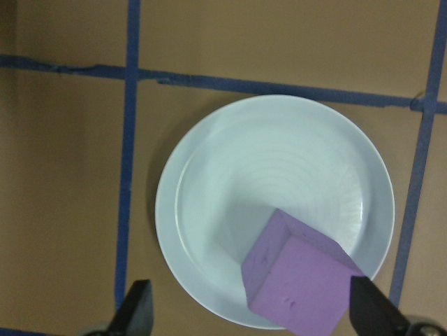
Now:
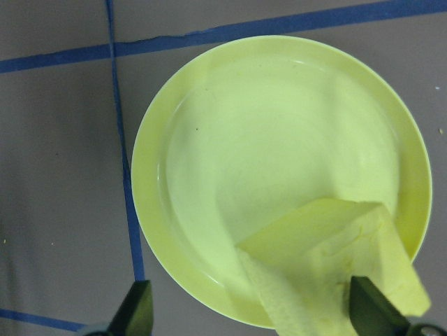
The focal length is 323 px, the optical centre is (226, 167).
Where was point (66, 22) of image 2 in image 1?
[74, 305]
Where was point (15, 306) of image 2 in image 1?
out of view
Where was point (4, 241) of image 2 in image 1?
out of view
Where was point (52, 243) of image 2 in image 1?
out of view
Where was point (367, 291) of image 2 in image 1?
on the gripper
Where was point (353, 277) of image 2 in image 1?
on the gripper
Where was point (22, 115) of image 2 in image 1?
out of view
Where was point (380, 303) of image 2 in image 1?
on the gripper
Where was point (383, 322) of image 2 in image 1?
on the gripper
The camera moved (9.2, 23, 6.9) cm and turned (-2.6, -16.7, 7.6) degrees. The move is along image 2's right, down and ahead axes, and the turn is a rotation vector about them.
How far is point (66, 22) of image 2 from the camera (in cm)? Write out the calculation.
Same point in image 1: (74, 305)
Lens distortion: small
Without the rotation = (74, 305) rotated by (2.6, 16.7, -7.6) degrees = (195, 289)
Parallax in y = 289 - 22 = 267 px
Pixels from centre = 289 - 167 = 122 px
Depth = (focal length · move down - pixels from centre · move ahead) / parallax = (323 · 23 - 122 · 6.9) / 267 = (7429 - 841.8) / 267 = 6587.2 / 267 = 24.7 cm
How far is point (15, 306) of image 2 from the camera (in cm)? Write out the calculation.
Same point in image 1: out of view, so can't triangulate
Depth ≈ 33.0 cm
